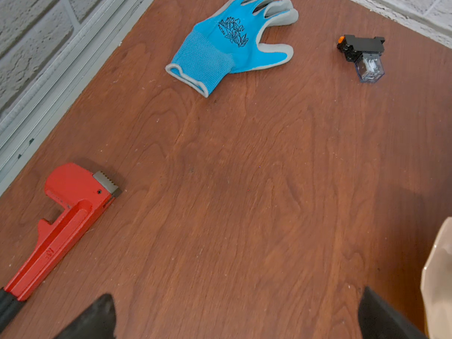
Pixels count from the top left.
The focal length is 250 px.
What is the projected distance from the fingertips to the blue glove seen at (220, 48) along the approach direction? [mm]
305
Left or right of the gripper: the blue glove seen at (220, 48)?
left
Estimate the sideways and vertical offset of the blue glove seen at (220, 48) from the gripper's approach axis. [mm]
left 25 and up 58
